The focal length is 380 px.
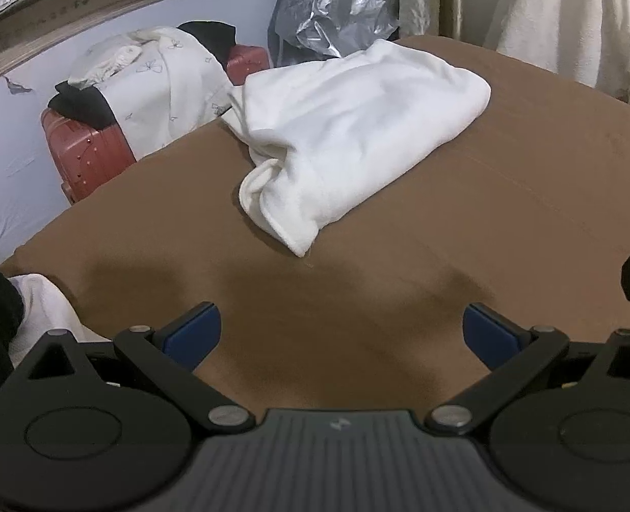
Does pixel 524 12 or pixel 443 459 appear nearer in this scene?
pixel 443 459

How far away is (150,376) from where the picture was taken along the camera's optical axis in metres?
0.077

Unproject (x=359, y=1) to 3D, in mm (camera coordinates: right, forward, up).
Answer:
(124, 946, 761)

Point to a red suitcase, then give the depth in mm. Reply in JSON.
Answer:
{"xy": [83, 152], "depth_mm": 483}

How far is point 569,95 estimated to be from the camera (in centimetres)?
54.1

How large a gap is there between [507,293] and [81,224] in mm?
512

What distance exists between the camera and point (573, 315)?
294 millimetres

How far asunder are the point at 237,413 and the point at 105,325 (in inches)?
13.31

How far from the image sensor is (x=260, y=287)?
354mm

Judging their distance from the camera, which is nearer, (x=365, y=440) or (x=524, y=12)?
(x=365, y=440)

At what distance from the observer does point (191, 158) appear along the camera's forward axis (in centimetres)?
49.9

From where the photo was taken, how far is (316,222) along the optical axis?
37.5 cm

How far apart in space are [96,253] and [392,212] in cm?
34.8

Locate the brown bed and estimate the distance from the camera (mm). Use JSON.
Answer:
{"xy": [537, 218], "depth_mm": 371}

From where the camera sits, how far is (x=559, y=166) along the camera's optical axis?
0.419 m

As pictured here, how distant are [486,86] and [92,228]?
58.3 centimetres

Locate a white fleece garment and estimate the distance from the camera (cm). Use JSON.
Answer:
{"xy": [353, 127], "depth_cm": 43.3}

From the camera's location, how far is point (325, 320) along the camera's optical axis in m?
0.327

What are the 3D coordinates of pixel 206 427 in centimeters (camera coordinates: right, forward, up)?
(-2.0, 6.3, -3.2)

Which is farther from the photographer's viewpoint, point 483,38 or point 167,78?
point 483,38
